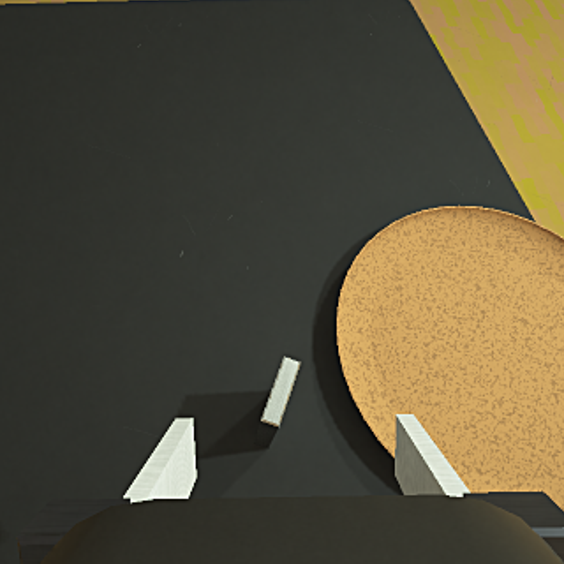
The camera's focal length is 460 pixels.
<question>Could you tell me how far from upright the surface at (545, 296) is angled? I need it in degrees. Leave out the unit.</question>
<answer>90</answer>
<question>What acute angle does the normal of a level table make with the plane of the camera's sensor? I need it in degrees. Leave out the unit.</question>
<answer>59</answer>
